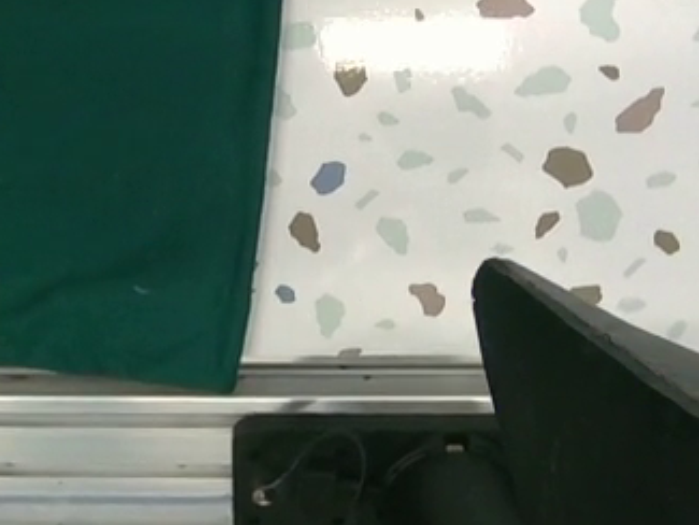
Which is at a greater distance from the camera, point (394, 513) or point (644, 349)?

Point (394, 513)

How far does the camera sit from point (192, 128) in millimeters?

324 millimeters

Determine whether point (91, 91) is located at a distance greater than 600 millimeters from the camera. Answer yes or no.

No

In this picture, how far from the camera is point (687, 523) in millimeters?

86 millimeters

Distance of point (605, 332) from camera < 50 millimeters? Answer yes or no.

No

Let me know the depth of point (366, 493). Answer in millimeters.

406 millimeters

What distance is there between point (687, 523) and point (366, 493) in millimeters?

331 millimeters

